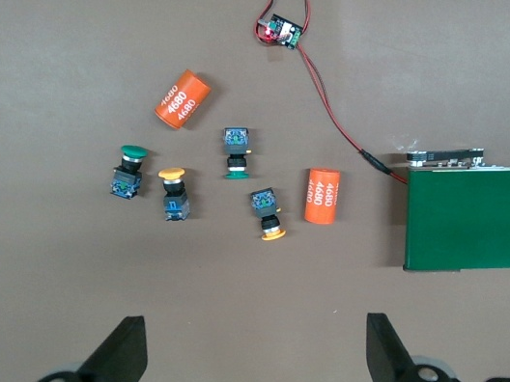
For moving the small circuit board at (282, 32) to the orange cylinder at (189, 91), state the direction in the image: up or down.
down
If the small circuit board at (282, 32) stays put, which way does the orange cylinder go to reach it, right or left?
right
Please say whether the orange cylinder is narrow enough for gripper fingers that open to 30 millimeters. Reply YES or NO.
NO
